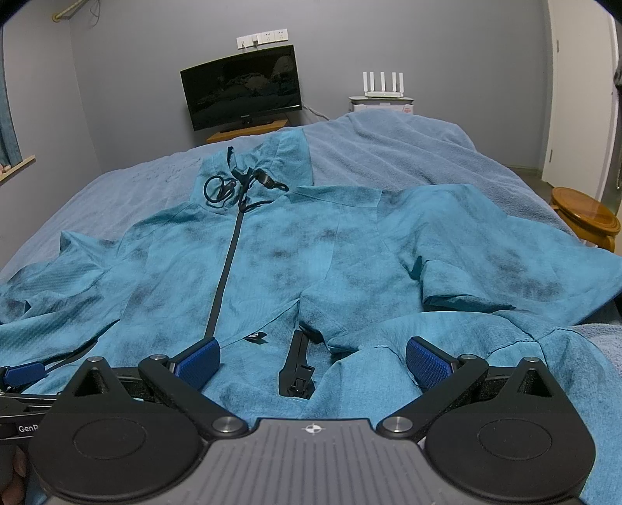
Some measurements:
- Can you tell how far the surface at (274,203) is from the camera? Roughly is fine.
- 54cm
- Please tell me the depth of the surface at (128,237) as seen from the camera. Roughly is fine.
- 53cm
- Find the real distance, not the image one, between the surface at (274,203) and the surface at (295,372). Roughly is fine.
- 38cm
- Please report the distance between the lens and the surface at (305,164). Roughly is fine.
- 62cm
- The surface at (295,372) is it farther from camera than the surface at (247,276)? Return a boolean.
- false
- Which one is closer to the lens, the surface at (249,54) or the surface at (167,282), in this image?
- the surface at (167,282)
